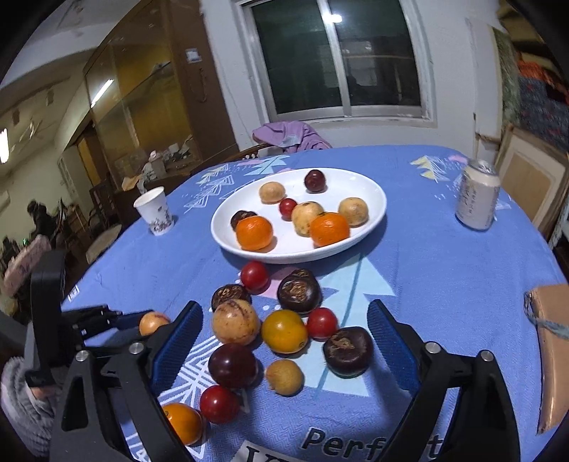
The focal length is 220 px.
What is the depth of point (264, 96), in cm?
130.6
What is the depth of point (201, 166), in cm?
116.4
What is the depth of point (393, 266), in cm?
22.4
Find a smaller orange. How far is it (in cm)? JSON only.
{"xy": [329, 228], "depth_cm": 23.2}
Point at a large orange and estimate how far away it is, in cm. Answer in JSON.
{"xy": [283, 329], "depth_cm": 16.1}
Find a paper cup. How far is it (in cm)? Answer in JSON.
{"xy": [151, 204], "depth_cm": 36.4}
